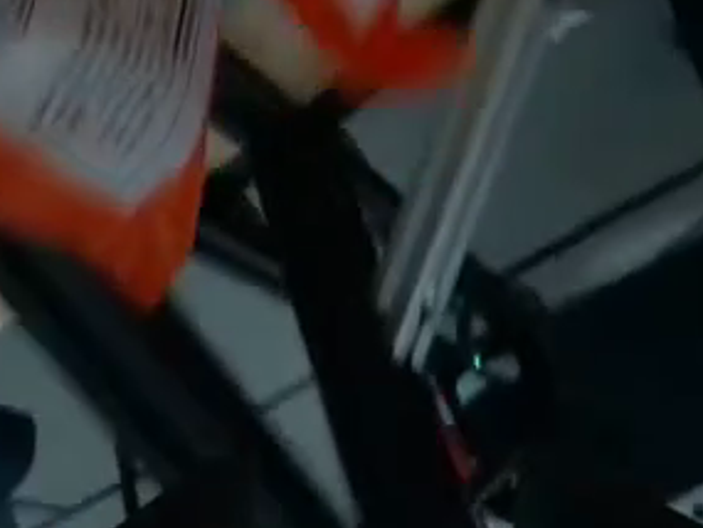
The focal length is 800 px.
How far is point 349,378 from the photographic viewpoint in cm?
24.0

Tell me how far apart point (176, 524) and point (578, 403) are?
420 mm

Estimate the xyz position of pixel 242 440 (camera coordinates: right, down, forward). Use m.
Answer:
(-0.022, 0.035, 0.158)

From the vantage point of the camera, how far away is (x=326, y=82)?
11.55 inches

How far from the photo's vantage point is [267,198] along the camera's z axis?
274 mm

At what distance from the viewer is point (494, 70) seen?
0.851 feet

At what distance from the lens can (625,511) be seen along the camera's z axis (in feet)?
0.261

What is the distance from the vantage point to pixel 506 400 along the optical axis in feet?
1.503

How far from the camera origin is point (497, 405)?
0.460m

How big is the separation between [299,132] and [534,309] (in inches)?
10.22

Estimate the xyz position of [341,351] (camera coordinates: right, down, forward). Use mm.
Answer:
(-3, 27, 245)

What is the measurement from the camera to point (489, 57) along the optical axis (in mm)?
261

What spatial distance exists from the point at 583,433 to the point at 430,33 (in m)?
0.264

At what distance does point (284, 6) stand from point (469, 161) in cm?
7.6

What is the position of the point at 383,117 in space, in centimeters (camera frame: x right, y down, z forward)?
(1.1, -5.1, 29.1)

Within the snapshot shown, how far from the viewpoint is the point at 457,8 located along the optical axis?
27.8 cm

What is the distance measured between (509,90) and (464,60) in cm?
1.8
